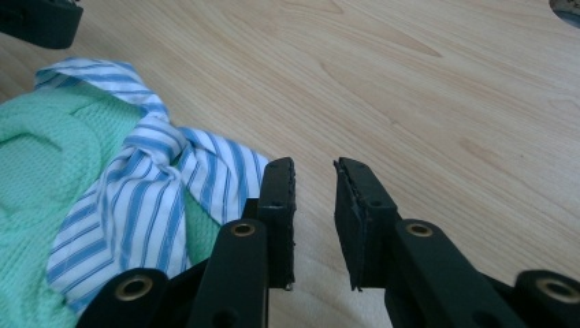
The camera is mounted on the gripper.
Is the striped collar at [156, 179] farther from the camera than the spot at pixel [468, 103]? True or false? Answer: false
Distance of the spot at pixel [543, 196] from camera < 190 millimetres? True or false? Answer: true
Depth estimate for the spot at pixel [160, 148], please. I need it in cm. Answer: Roughly 10.9 centimetres from the viewpoint.
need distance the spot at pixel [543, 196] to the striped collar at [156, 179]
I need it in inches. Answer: Looks like 6.7 inches.
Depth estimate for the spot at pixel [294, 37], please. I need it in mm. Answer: Approximately 193 millimetres.
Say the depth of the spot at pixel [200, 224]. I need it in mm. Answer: Around 107 millimetres.
